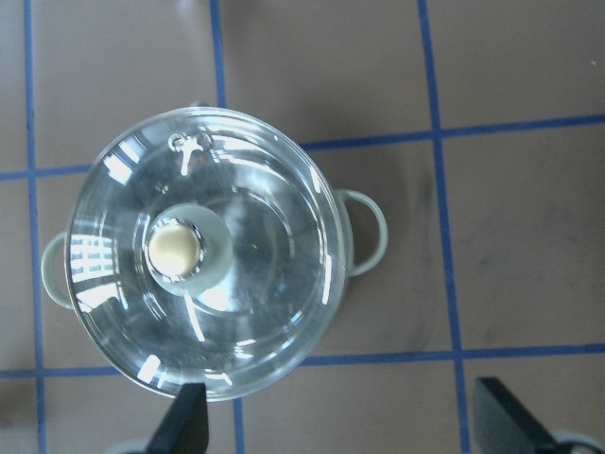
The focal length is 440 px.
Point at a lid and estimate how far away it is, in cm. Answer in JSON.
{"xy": [206, 259], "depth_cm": 33.3}
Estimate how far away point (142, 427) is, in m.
0.51
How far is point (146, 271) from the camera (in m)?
0.43
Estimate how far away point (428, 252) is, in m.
0.48
